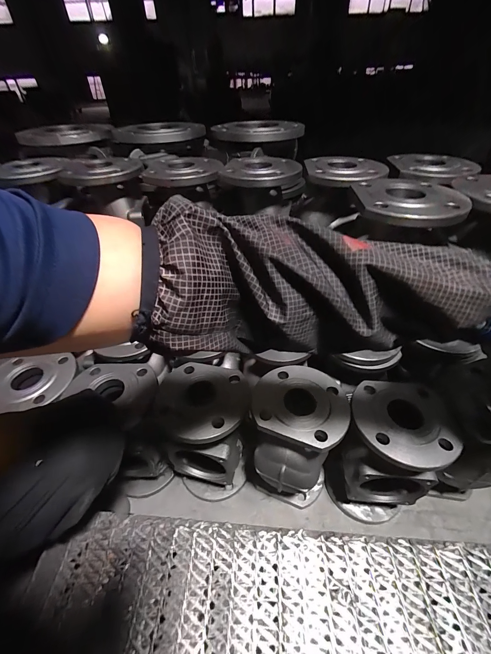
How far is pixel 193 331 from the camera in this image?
6.78 inches

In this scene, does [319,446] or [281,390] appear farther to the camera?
[281,390]

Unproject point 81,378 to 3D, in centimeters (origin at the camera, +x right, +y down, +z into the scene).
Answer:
(-29.8, 9.3, 51.6)

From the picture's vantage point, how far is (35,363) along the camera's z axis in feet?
1.75

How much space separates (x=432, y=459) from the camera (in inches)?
15.74

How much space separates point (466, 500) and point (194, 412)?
1.994 feet

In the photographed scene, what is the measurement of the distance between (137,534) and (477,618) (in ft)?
1.42

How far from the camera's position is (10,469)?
0.28 metres

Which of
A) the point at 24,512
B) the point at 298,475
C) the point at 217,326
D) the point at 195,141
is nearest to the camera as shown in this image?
the point at 217,326

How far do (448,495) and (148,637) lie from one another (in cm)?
60.4

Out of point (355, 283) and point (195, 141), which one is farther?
point (195, 141)

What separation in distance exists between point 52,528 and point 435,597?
1.522 feet

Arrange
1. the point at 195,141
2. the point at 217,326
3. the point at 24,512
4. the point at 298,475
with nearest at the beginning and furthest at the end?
the point at 217,326 < the point at 24,512 < the point at 298,475 < the point at 195,141

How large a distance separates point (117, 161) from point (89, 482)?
0.58 meters

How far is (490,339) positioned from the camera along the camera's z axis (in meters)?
0.21

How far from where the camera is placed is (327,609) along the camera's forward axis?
34.8 centimetres

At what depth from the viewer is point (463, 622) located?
13.18 inches

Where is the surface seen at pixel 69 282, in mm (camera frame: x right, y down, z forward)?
(-85, -21, 137)

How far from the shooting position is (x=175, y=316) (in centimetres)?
15.9

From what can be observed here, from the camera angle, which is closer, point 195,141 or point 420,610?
point 420,610

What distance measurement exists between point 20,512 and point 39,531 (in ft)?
0.14

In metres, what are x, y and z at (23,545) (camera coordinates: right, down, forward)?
(-0.240, 0.236, 0.308)

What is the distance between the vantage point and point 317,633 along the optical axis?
33.3 cm
